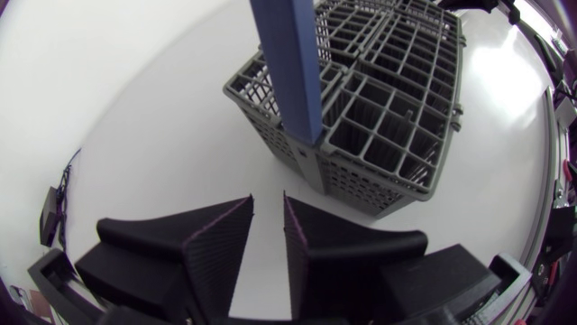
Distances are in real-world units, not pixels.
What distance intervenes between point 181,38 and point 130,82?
0.682ft

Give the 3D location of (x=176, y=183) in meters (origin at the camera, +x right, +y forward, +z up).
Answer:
(-0.148, 0.263, -0.052)

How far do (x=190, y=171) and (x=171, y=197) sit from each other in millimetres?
48

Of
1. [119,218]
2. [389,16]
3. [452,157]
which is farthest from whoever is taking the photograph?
[119,218]

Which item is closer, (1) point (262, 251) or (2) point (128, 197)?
(1) point (262, 251)

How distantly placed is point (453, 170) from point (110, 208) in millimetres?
551

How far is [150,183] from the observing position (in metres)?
0.28

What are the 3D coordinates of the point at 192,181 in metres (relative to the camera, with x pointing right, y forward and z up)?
(-0.119, 0.257, -0.047)

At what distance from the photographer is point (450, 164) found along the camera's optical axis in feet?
0.58

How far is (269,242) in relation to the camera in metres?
0.20

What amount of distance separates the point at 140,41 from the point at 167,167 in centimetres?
43.0

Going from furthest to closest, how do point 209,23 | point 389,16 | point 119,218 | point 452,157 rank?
point 209,23
point 119,218
point 452,157
point 389,16

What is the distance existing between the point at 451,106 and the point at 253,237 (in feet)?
0.71

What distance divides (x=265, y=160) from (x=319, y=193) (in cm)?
7.6

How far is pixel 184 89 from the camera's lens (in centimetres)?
35.7

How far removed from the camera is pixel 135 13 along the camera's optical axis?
363 millimetres

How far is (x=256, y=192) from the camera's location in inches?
8.96

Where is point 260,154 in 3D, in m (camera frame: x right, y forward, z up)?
(-0.024, 0.248, -0.009)

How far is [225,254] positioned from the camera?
2.69 inches

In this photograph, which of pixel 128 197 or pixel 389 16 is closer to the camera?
pixel 389 16

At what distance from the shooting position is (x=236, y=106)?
0.967 ft

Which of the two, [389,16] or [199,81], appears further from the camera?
[199,81]

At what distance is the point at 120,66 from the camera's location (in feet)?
1.40
